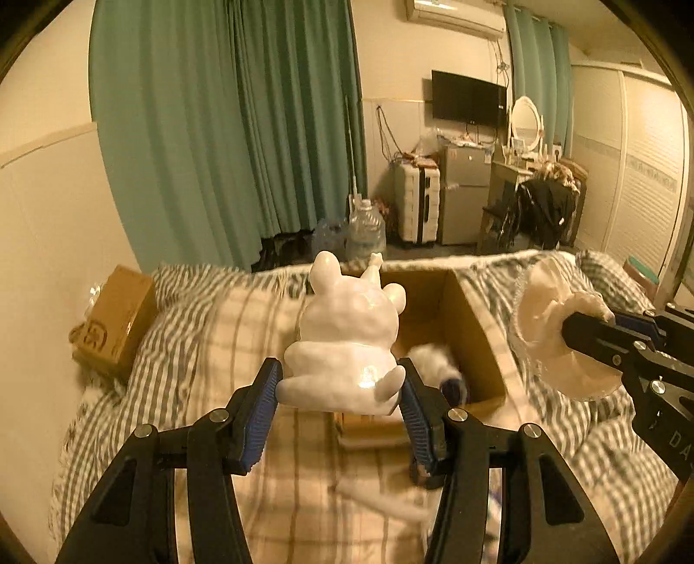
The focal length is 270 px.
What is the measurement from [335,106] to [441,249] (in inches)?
56.40

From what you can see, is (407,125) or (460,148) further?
(407,125)

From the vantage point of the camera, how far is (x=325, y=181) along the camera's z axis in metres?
2.079

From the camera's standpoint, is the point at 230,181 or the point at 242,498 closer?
the point at 242,498

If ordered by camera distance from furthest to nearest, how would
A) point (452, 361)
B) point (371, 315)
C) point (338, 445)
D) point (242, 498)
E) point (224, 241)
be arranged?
point (224, 241)
point (452, 361)
point (338, 445)
point (242, 498)
point (371, 315)

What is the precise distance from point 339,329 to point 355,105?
2220 mm

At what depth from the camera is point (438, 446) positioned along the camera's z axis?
0.219ft

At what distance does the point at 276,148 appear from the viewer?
1.895 metres

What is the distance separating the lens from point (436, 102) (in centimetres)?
161.0

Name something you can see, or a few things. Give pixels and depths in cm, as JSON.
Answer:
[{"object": "small brown carton", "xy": [116, 321], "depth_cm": 36.2}, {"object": "white stick", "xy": [381, 498], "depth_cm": 23.8}, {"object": "white animal figurine", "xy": [347, 342], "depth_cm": 10.7}, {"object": "plaid blanket", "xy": [243, 347], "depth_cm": 38.9}, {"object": "open cardboard box", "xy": [470, 312], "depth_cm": 32.0}]

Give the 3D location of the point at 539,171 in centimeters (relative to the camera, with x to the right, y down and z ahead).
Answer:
(117.5, -73.3, 109.9)

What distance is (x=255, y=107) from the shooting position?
166.1 cm

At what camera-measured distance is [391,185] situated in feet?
6.869

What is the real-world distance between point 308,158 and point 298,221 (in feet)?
1.880

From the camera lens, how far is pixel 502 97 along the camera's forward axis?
1491mm

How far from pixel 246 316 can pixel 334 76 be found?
6.919ft

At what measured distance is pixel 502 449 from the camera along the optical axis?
0.060 meters

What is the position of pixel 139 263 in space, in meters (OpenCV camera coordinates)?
(-0.616, -0.103, 0.658)
